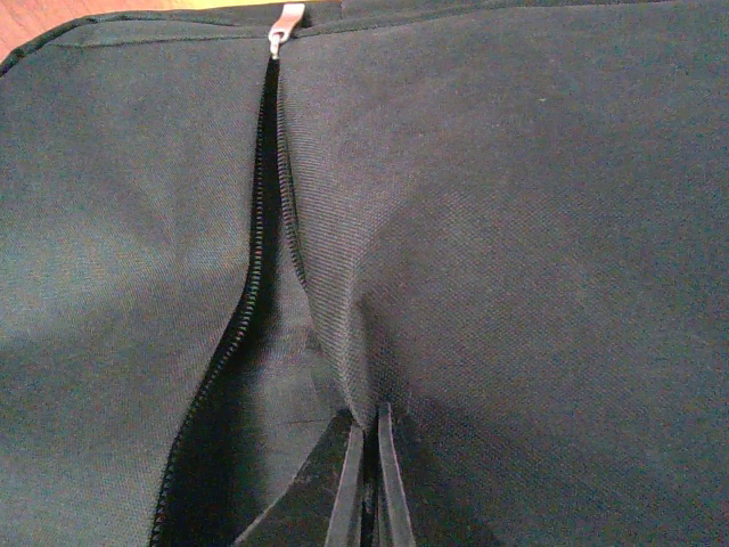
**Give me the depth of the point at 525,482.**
12.1 cm

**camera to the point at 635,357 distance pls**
12.9 cm

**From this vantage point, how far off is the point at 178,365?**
15.2 cm

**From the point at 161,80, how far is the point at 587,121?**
19.0 cm

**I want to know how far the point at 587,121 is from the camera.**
16.0 cm

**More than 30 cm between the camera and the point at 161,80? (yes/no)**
No

